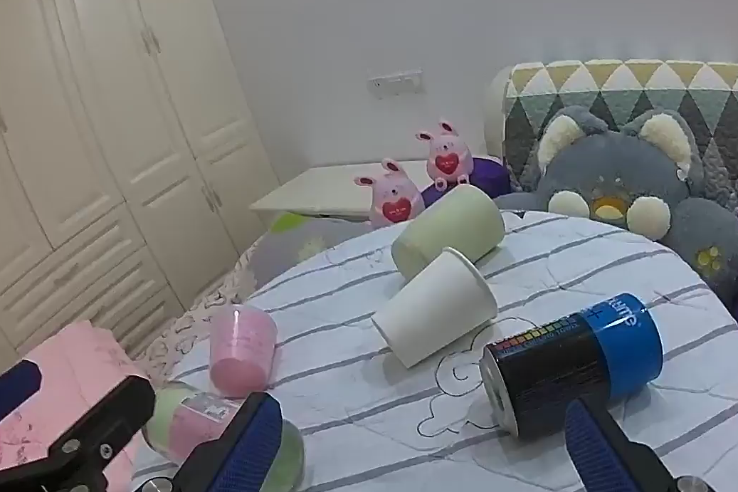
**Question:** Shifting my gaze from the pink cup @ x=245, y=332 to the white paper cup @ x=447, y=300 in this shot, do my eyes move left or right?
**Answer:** right

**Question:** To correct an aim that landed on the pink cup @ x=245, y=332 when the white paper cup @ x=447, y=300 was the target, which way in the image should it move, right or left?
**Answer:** right

